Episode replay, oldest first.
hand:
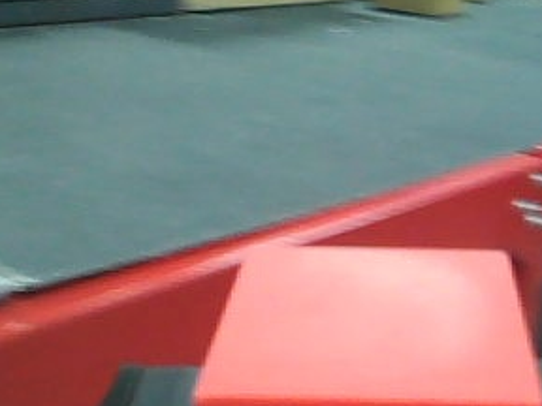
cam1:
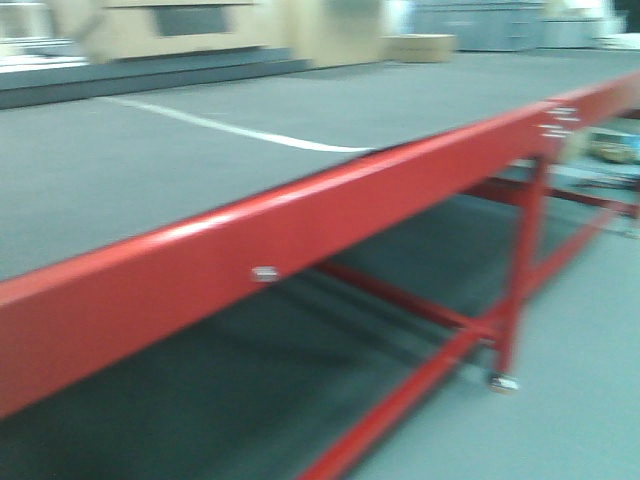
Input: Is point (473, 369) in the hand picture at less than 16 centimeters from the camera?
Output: yes
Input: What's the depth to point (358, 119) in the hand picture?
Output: 106.7 centimeters, roughly.
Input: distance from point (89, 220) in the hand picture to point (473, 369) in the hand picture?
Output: Approximately 70.8 centimeters.
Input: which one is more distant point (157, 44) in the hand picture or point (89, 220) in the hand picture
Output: It's point (157, 44) in the hand picture.
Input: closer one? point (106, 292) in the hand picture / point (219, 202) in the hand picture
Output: I'd say point (106, 292) in the hand picture.
